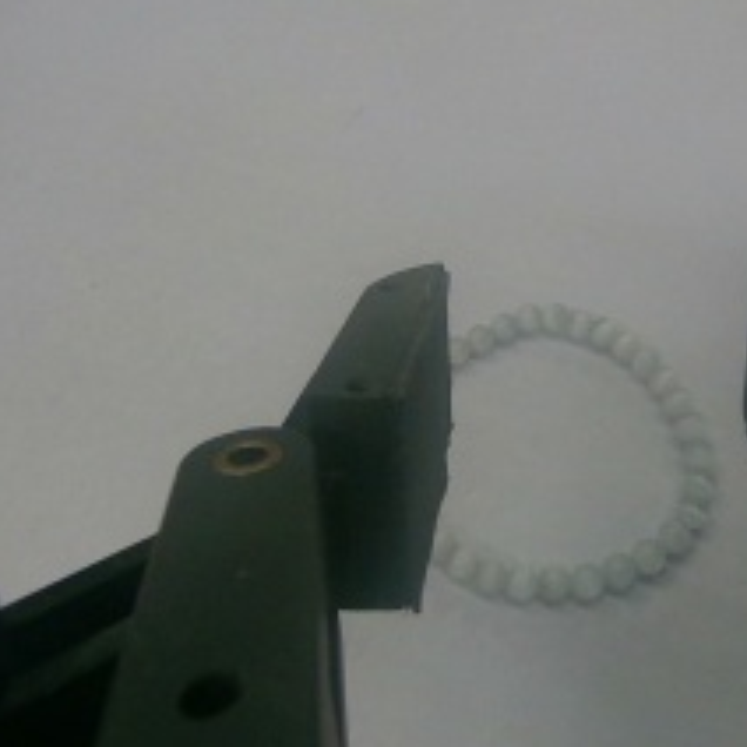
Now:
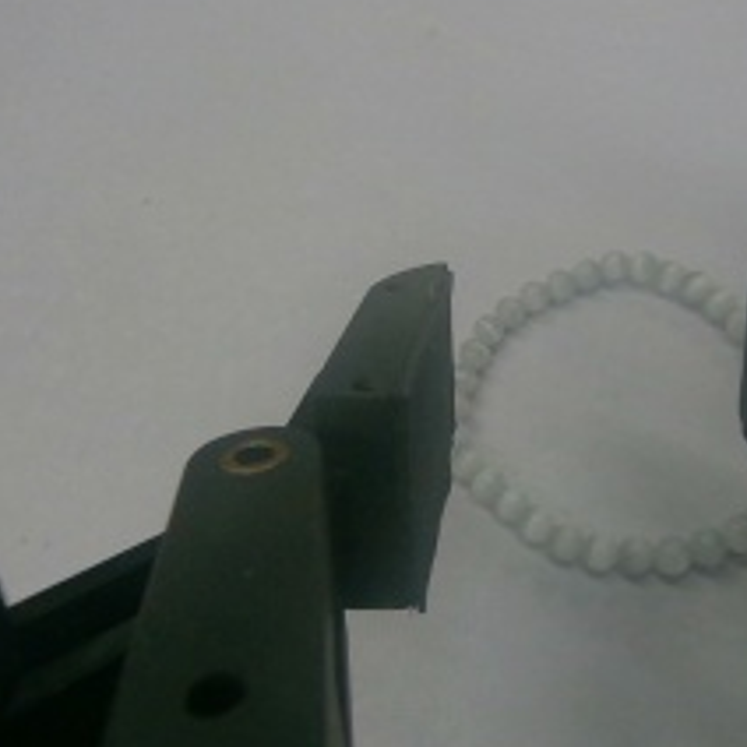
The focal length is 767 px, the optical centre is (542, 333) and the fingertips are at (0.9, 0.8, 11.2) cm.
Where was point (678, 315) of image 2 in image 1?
[606, 367]
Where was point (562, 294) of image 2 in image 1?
[505, 336]
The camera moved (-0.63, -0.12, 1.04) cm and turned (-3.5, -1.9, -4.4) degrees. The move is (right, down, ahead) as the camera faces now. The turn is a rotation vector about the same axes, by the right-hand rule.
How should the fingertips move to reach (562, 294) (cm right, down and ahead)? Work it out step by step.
Match in image 1: (505, 336)
Lens distortion: small
With the camera's turn undone = (505, 336) rotated by (3.5, 1.9, 4.4) degrees = (532, 287)
Disparity in x = 532 - 562 = -30 px
Pixels from centre = 532 - 542 = -10 px
Depth = (focal length · move right - pixels from centre · move ahead) / disparity = (767 · (-0.63) - (-10) · 1.04) / (-30) = (-483.21 - (-10.4)) / (-30) = -472.81 / (-30) = 15.8 cm
Right of the camera = (x - centre x) · depth / focal length = (562 - 542) · 15.8 / 767 = 0.4 cm
Down from the camera = (y - centre y) · depth / focal length = (294 - 333) · 15.8 / 767 = -0.8 cm
From the fingertips = (right, down, depth) - fingertips = (0.4, -0.8, 15.8) - (0.9, 0.8, 11.2) = (-0.5, -1.6, 4.6) cm
If I closed now, would that point be between the fingertips? no
